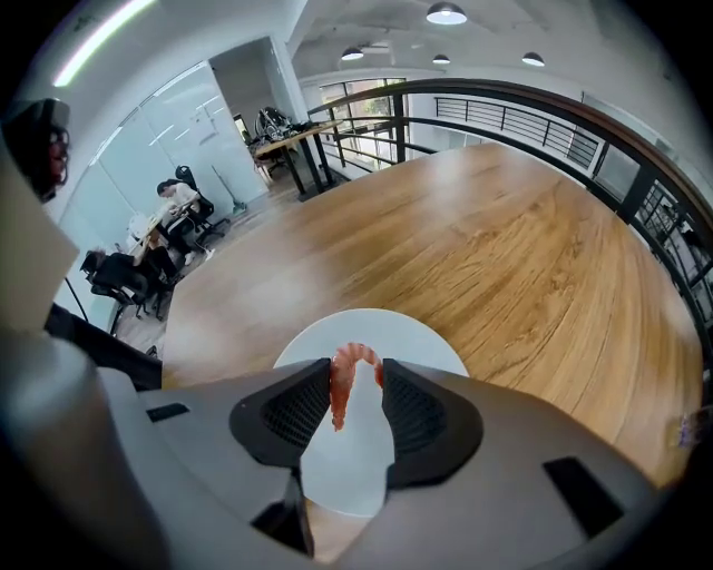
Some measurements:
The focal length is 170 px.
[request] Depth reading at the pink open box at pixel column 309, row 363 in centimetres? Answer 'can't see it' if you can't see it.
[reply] can't see it
